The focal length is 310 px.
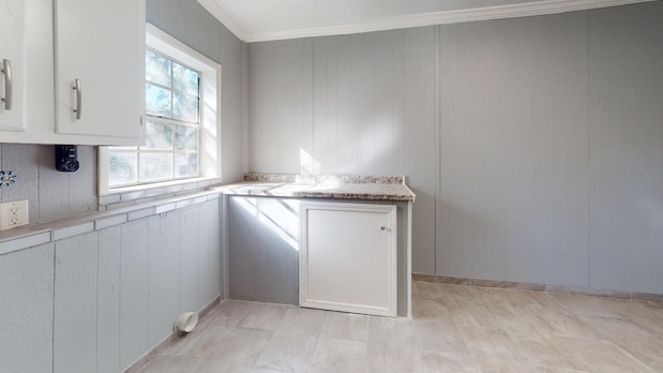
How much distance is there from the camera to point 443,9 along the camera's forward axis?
9.13 ft

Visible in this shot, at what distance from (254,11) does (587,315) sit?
3.72 m

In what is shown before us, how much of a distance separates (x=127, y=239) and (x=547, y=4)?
11.9 ft

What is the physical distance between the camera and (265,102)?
329 cm

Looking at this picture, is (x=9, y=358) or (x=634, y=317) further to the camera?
(x=634, y=317)

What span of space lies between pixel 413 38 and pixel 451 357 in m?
2.69

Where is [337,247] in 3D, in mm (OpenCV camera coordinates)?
(49, 468, 2374)

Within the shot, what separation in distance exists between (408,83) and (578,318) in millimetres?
2376

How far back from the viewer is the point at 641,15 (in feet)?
8.47

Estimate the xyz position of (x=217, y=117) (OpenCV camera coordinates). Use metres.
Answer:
(-1.01, -0.61, 2.75)

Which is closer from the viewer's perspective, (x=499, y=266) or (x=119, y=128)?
(x=119, y=128)

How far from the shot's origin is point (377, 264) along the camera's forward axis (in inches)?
91.0

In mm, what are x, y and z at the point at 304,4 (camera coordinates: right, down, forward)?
(-234, -1578, 2692)

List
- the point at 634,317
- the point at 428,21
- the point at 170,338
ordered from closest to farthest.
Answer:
the point at 170,338 < the point at 634,317 < the point at 428,21

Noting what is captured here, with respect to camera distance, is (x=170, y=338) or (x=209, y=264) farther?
(x=209, y=264)

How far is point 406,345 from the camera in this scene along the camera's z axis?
6.43 ft

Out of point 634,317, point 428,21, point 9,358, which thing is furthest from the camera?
point 428,21

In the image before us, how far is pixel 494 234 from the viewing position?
287 cm

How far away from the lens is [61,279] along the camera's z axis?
1291mm

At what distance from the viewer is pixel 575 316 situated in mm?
2343

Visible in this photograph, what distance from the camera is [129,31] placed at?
1.43 m

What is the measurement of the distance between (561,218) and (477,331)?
142cm

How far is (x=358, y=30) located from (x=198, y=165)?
78.7 inches
